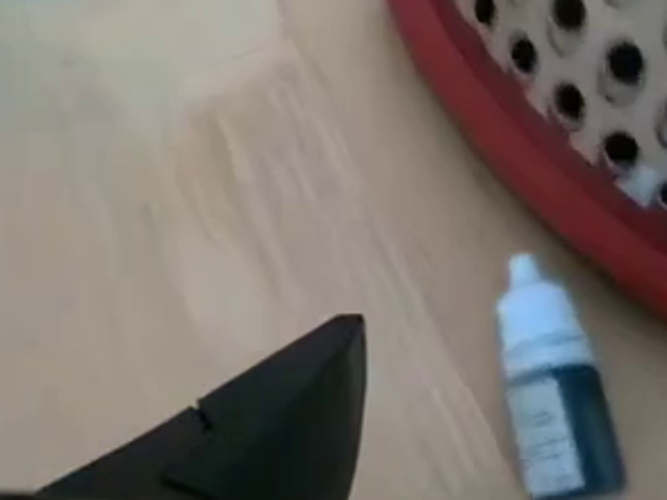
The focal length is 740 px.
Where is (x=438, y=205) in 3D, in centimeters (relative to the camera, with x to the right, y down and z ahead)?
(2.4, -1.0, 16.3)

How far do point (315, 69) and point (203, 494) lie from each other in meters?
0.135

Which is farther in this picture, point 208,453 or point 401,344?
point 401,344

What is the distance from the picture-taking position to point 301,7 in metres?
0.187

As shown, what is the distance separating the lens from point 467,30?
145mm

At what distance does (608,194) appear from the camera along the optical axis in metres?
0.130

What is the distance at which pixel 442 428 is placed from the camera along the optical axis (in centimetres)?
14.5

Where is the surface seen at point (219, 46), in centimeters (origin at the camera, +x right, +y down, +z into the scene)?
(-2.7, -5.0, 18.6)

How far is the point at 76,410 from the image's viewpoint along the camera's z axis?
0.512 ft

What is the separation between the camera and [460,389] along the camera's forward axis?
14.8 cm

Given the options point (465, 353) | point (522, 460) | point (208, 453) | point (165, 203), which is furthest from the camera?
point (165, 203)

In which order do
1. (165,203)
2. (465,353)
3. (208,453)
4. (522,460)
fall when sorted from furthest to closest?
(165,203) → (465,353) → (522,460) → (208,453)

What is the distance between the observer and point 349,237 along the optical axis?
163 mm

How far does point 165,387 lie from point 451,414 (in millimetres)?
57

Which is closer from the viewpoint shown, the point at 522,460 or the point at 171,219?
the point at 522,460

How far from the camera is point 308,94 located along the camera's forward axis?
0.583 ft

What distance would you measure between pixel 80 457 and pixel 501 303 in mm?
86

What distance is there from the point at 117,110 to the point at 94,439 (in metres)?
0.075

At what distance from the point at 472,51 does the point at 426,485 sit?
0.086 metres

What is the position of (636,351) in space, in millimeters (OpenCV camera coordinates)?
(63, 21, 146)

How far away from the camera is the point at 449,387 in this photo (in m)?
0.148

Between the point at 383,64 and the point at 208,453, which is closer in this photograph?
the point at 208,453

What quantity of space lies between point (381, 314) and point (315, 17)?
0.080 m
